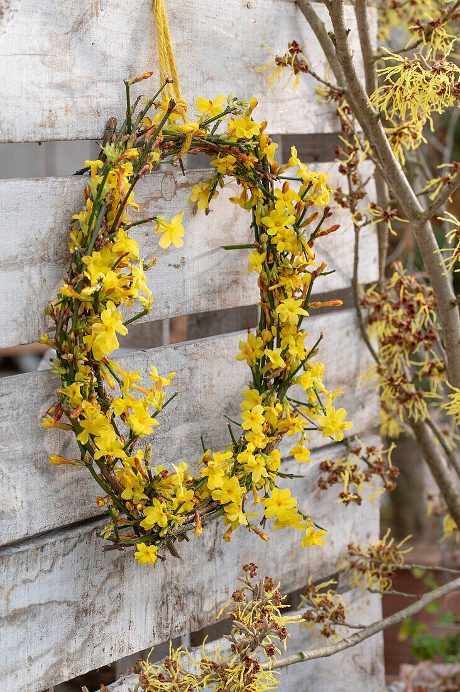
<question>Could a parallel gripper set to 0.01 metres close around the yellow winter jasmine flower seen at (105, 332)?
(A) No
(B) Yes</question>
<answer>A</answer>
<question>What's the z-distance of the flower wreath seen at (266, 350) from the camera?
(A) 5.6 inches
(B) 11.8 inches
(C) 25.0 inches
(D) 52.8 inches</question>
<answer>C</answer>
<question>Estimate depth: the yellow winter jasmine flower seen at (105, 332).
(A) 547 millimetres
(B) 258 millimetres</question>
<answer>A</answer>
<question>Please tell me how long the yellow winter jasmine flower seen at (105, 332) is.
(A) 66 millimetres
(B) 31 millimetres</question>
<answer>B</answer>
